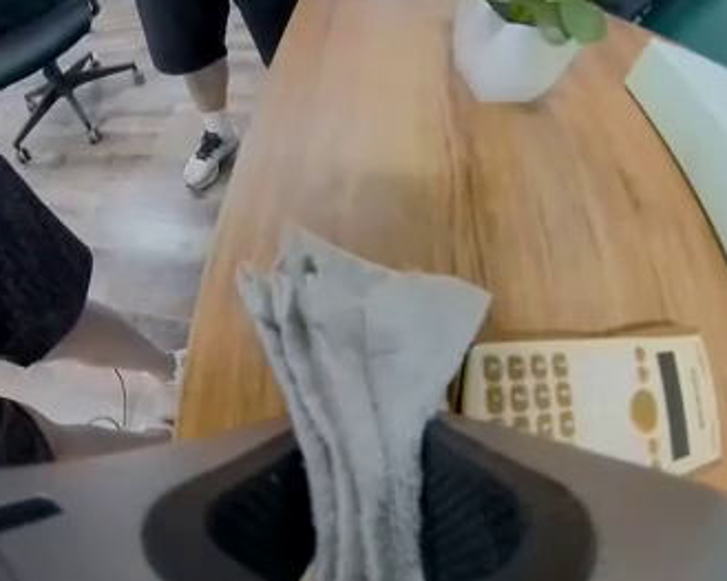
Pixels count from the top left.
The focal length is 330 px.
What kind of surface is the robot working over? It is working over a wooden tabletop with a visible grain.
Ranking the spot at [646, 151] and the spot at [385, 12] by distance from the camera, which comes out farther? The spot at [385, 12], I'd say.
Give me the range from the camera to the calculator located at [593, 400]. It's roughly 12.5 centimetres from the lens.
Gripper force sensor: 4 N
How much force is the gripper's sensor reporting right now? The gripper's force sensor is reporting 4 N.
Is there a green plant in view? Yes, there is.
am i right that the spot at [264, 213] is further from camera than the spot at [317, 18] no
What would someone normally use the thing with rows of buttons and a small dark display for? Doing arithmetic.
